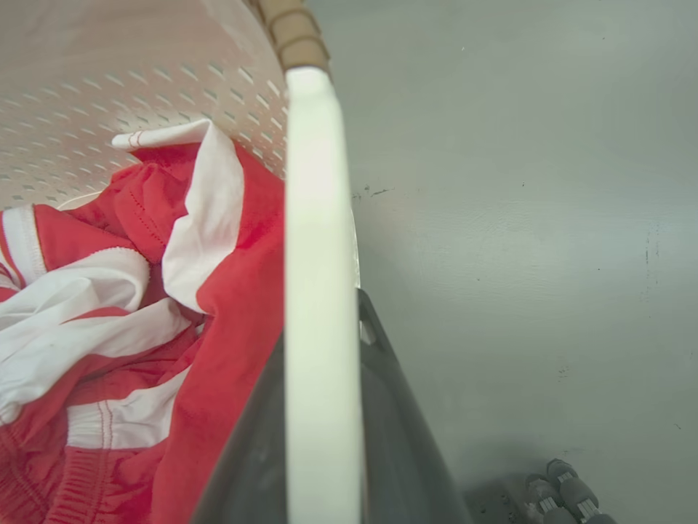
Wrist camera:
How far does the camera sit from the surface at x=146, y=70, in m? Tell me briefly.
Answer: Looking through the camera, the surface at x=146, y=70 is about 0.159 meters away.
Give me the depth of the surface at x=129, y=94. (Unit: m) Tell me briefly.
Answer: Measured from the camera, the surface at x=129, y=94 is 0.169 meters away.
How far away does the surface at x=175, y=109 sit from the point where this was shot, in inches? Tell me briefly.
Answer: The range from the camera to the surface at x=175, y=109 is 6.8 inches.
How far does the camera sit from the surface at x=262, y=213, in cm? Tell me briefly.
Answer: Along the camera's viewing axis, the surface at x=262, y=213 is 16.8 centimeters out.
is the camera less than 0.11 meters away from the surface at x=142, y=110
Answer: no
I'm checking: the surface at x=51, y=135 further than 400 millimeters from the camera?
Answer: no
